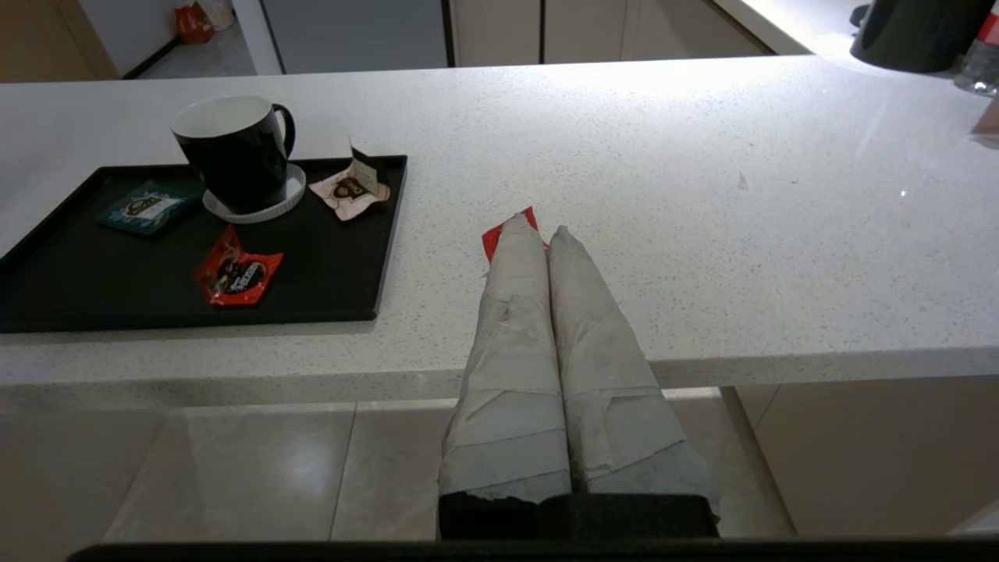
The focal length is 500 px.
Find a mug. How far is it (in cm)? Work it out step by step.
Position in the image: (227, 133)
Edge pixels: (219, 98), (272, 204)
Apparent size = √((272 - 219)² + (204 - 98)²) = 119 px
Real size ≈ 10.4 cm
Depth = focal length × real size / apparent size = 500 × 10.4 / 119 = 43.7 cm
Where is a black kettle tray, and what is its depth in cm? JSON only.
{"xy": [91, 278], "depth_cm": 42.2}
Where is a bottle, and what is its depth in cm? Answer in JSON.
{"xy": [976, 79], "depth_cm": 65.6}
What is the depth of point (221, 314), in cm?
38.8
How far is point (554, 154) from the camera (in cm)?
55.9
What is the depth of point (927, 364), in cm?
37.0
